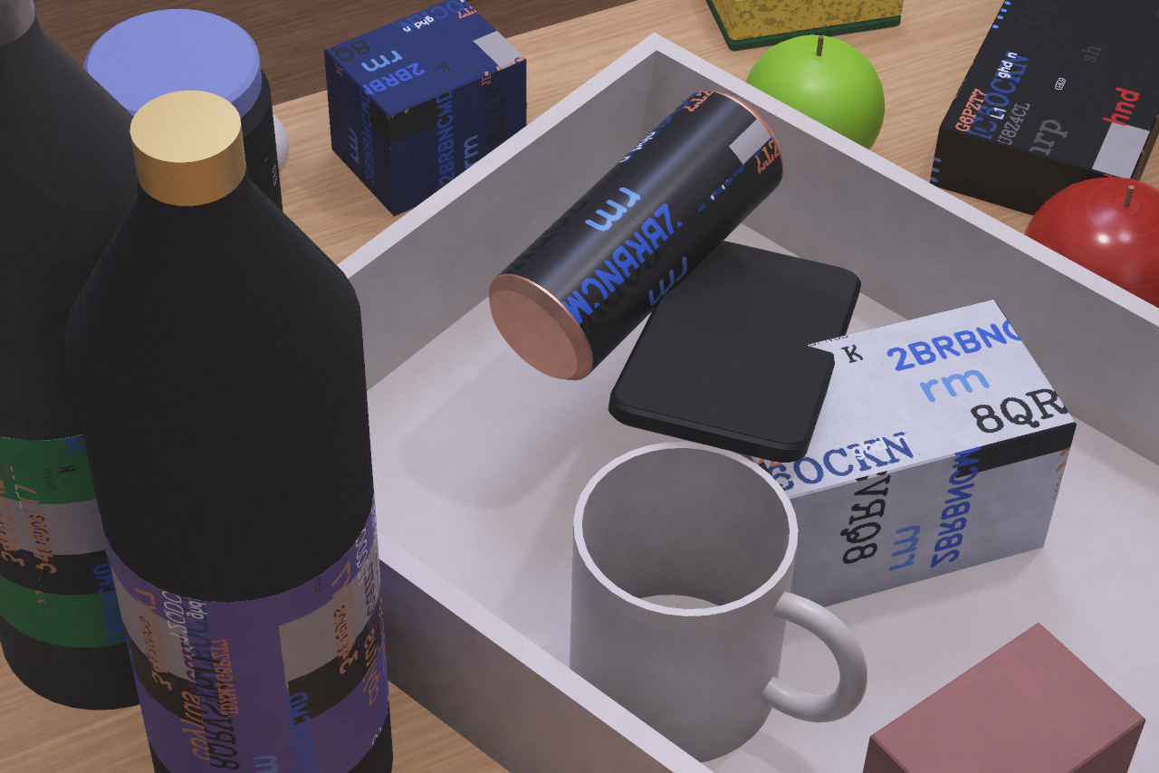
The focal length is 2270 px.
Q: Say the depth of the spot at (947, 708). (in inches) No need to be exact. Number only.
A: 31
Q: Straight-line distance, the box @ (924, 455) to the bottle @ (233, 464) (inches)? No need to be exact. Number only.
A: 12
Q: Say the depth of the box @ (924, 455). (in inches) No need to be exact. Number only.
A: 34
Q: What's the length of the vector from the mug @ (696, 558) to the can @ (636, 234) (inches)? No need to be exact. Number only.
A: 5
Q: What's the distance to the mug @ (696, 558) from the camera position (inches)? No need to be exact. Number only.
A: 35
